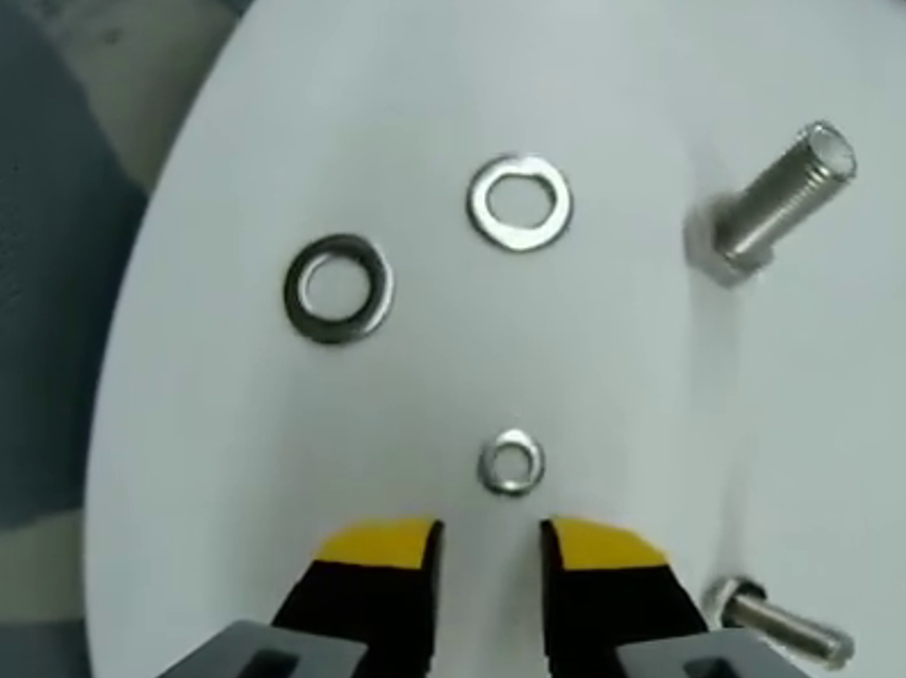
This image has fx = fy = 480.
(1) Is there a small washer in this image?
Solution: yes
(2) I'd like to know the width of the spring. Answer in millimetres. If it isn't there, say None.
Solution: None
